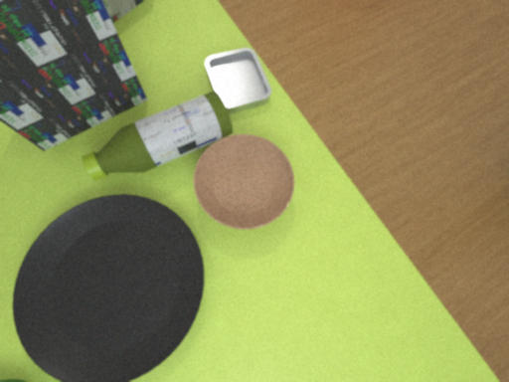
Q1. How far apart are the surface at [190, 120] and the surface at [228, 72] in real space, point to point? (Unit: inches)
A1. 4.9

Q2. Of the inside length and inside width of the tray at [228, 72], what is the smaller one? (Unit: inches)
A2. 2.5

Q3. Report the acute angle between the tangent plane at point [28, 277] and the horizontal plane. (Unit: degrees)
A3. 28

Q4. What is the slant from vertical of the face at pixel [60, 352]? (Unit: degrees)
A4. 65

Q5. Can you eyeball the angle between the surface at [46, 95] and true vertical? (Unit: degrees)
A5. 0

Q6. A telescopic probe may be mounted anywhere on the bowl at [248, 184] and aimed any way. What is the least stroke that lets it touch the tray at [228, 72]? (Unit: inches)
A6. 2.0

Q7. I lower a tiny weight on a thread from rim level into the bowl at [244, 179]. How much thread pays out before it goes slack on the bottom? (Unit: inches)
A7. 0.9

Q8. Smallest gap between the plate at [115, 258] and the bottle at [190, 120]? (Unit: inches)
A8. 0.7

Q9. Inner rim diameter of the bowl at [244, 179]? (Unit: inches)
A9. 4.4

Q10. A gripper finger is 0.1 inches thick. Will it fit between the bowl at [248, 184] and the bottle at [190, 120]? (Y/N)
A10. Y

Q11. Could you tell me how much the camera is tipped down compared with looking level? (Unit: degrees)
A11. 72

